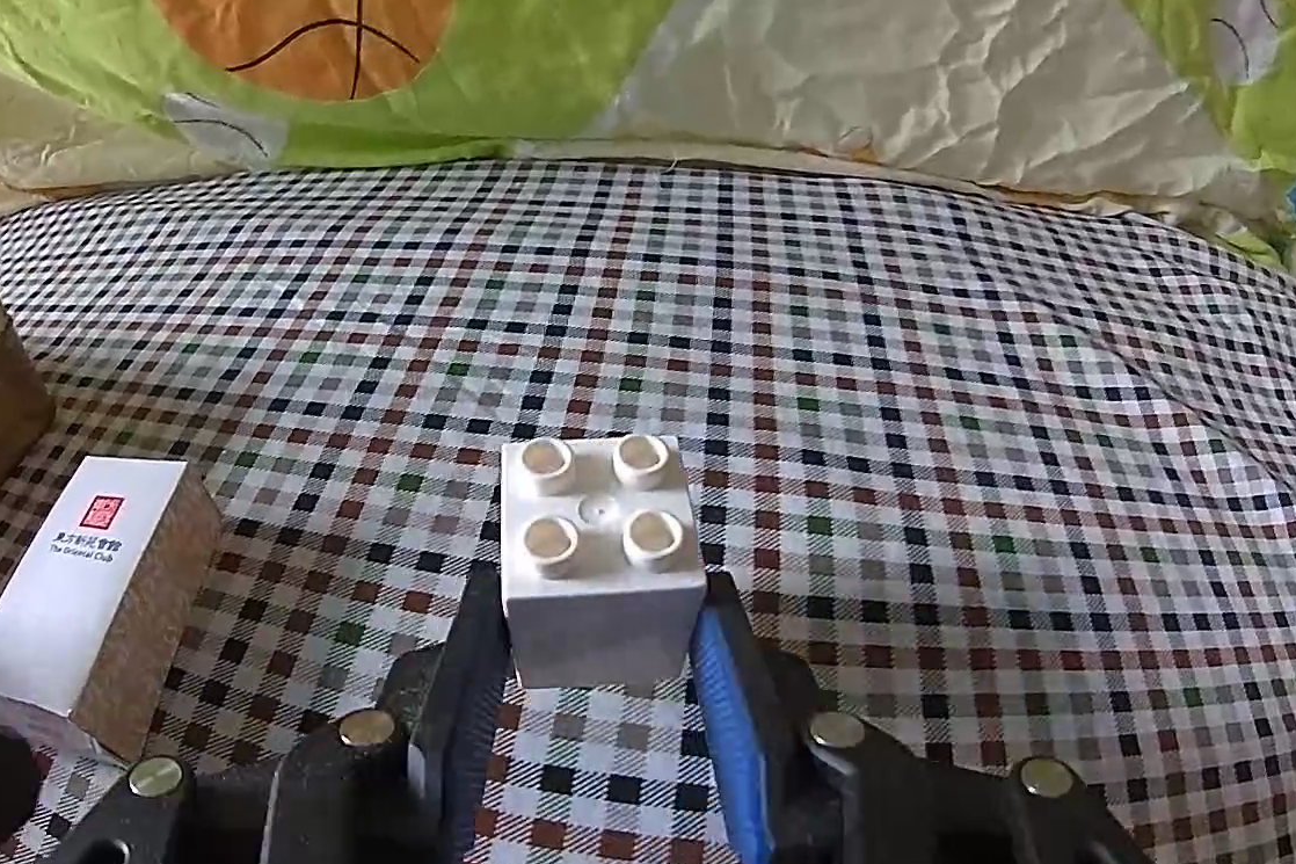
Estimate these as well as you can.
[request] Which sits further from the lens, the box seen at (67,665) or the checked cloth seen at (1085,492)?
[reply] checked cloth
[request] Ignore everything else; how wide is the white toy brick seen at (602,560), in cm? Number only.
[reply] 3.0
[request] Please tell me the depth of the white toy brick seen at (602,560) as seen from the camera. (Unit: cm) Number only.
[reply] 10.5
